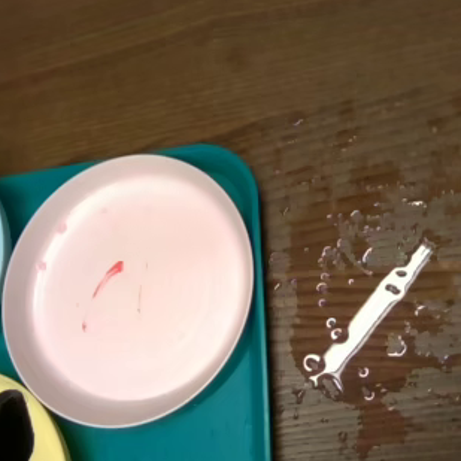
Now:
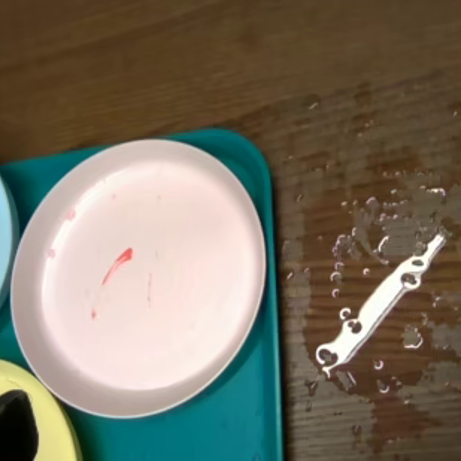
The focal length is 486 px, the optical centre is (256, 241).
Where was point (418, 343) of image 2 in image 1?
[402, 351]
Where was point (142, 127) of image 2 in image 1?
[132, 143]
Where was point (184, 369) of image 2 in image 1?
[174, 379]
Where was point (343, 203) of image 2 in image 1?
[329, 216]
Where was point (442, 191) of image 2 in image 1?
[423, 204]
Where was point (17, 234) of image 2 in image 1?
[8, 248]
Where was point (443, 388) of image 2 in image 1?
[426, 394]
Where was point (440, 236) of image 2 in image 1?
[425, 247]
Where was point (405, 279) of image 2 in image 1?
[388, 289]
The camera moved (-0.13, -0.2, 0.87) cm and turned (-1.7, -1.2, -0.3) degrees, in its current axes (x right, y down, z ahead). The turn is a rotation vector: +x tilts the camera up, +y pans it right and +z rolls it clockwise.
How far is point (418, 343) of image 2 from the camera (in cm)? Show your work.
Same point in image 1: (402, 351)
Lens distortion: small
With the camera's turn undone = (402, 351) rotated by (1.7, 1.2, 0.3) degrees = (412, 337)
Parallax in x = 412 - 418 = -6 px, too small to triangulate
Depth by eye ≈ 28.4 cm
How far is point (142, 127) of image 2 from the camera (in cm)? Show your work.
Same point in image 1: (132, 143)
Lens distortion: small
With the camera's turn undone = (132, 143) rotated by (1.7, 1.2, 0.3) degrees = (143, 128)
Parallax in x = 143 - 142 = 1 px, too small to triangulate
Depth by eye ≈ 37.7 cm
